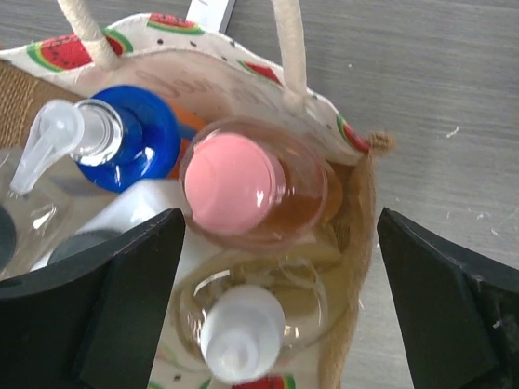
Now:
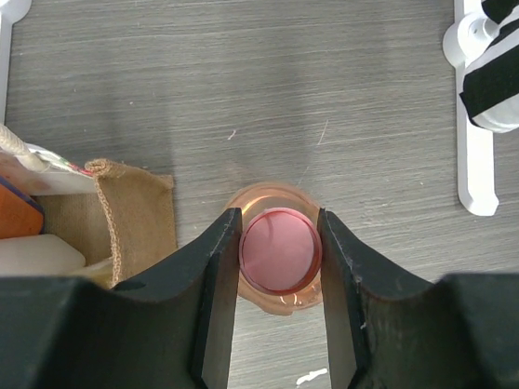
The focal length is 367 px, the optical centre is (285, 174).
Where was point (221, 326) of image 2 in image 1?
on the gripper
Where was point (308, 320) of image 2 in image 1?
hidden
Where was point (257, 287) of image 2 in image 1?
moved
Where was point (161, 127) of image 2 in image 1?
[375, 101]
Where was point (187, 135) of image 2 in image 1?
[401, 118]
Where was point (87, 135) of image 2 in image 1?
hidden
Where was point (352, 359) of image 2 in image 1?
on the gripper
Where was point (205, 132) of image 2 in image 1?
[422, 121]
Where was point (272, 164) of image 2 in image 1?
[489, 180]
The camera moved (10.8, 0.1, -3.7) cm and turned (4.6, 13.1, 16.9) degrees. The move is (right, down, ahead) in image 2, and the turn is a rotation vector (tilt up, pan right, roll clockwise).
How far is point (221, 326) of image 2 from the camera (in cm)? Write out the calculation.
In image 1: it moves with the camera, so can't triangulate
Depth by eye ≈ 9.8 cm
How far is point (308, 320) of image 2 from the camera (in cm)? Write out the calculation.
In image 1: hidden, so can't triangulate
Depth by eye ≈ 35.5 cm
